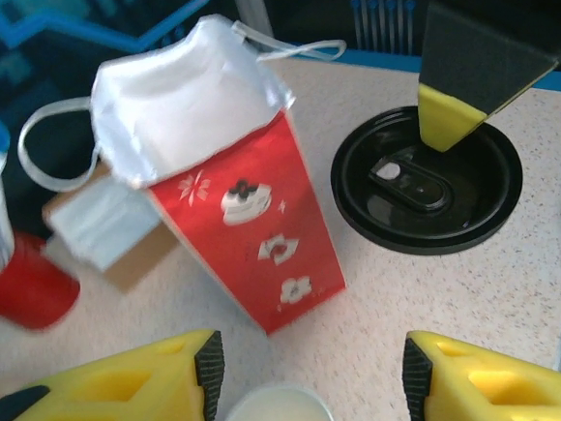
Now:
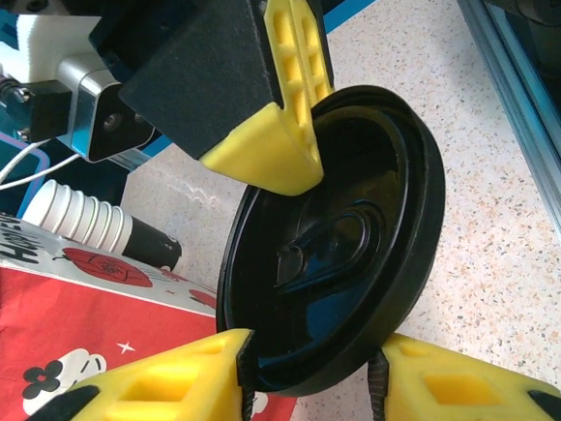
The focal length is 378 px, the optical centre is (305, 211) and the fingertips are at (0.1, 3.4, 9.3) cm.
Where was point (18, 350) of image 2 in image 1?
[248, 165]
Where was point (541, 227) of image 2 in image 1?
[552, 330]
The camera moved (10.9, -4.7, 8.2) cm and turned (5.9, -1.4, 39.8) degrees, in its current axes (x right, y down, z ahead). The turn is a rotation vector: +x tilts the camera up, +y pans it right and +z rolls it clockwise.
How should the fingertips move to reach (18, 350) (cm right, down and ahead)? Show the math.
In image 1: (248, 165)
Lens distortion: small
Corrected for the turn = (248, 165) rotated by (-5.9, 1.4, -39.8) degrees = (254, 245)
Parallax in x = 254 - 18 = 236 px
Pixels from centre = 254 - 305 = -51 px
Depth = (focal length · move right - pixels from centre · move ahead) / parallax = (378 · 10.9 - (-51) · 8.2) / 236 = (4120.2 - (-418.2)) / 236 = 4538.4 / 236 = 19.2 cm
Right of the camera ≈ -14.8 cm
Down from the camera ≈ 7.2 cm
Offset = (right, down, depth) - fingertips = (-14.8, 7.2, 19.2) - (0.1, 3.4, 9.3) = (-14.9, 3.8, 9.9) cm
Between the fingers? no
